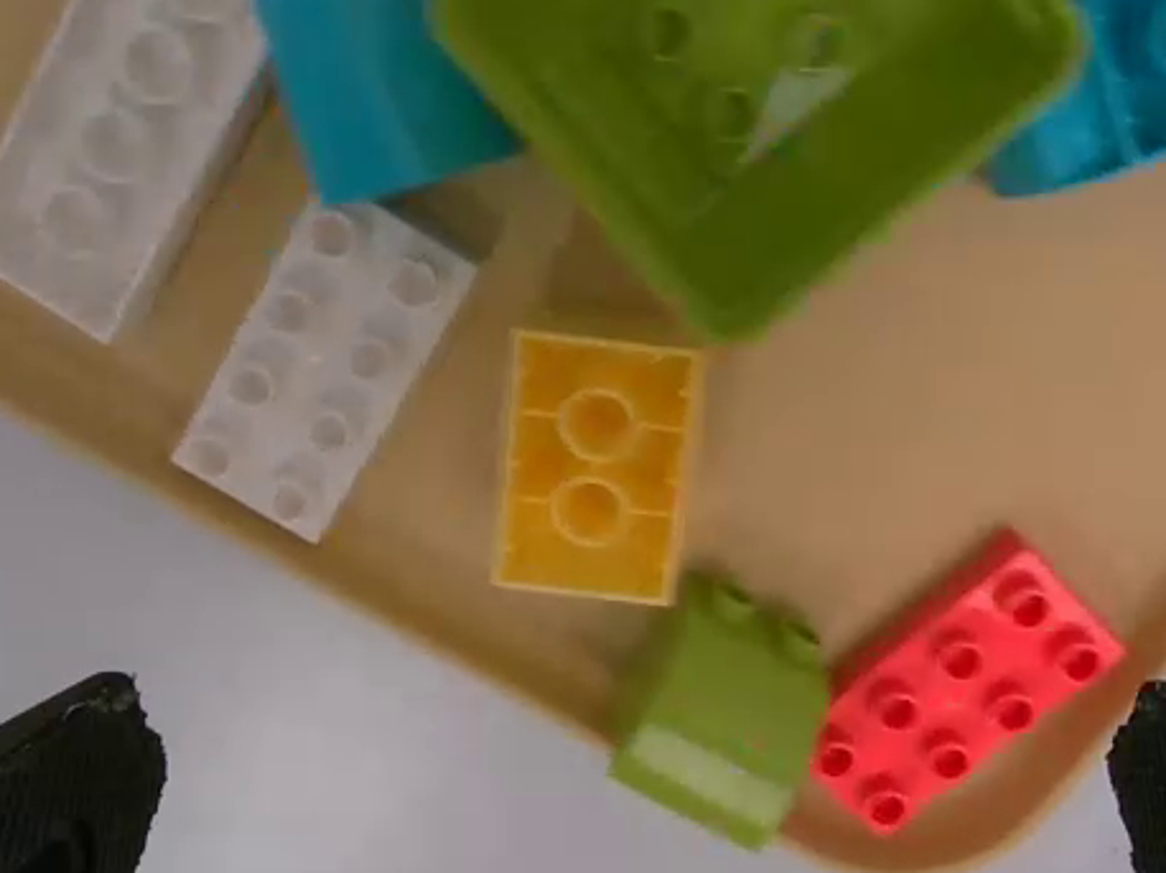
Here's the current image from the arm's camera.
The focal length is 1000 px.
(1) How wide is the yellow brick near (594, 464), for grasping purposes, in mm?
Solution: About 33 mm, judging by the image.
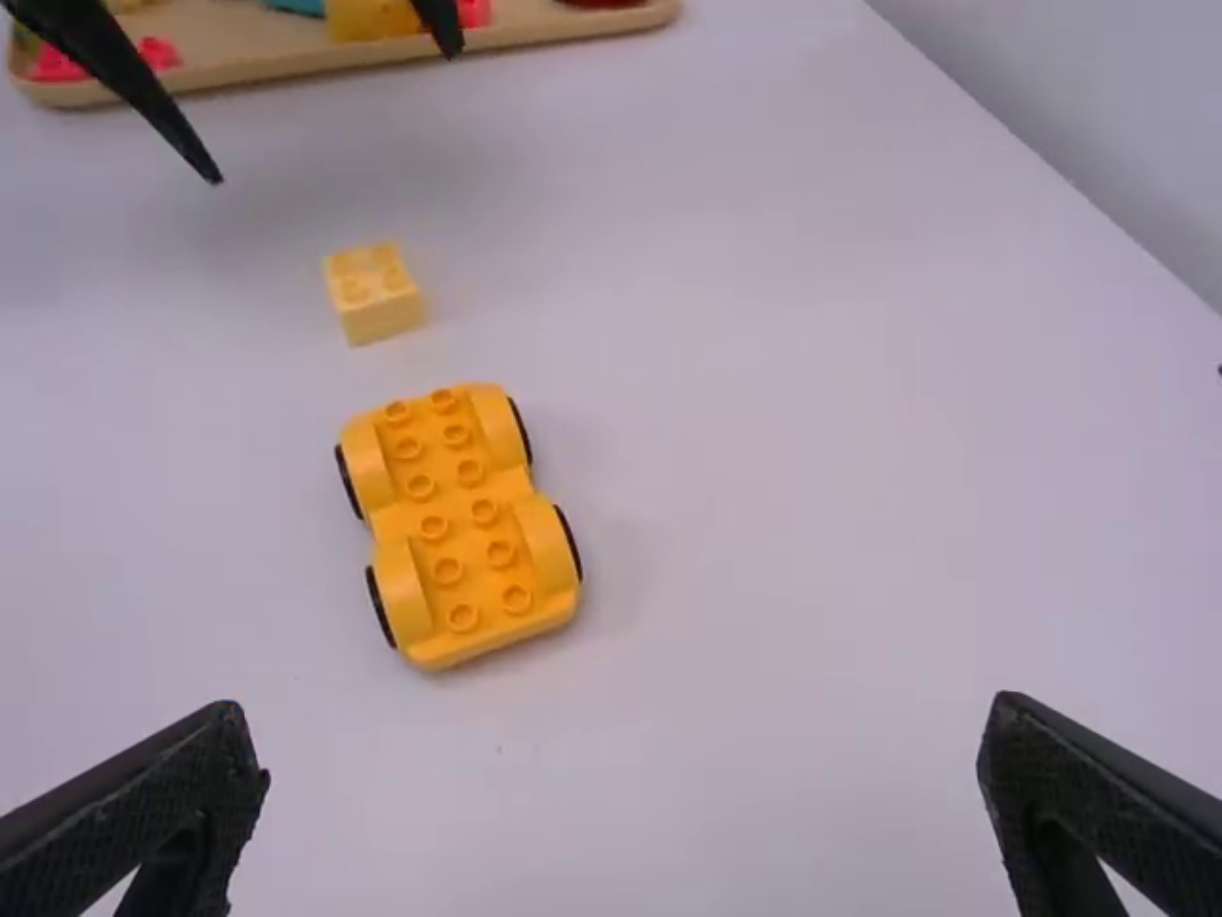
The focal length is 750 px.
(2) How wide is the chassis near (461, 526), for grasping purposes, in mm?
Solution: About 54 mm, judging by the image.
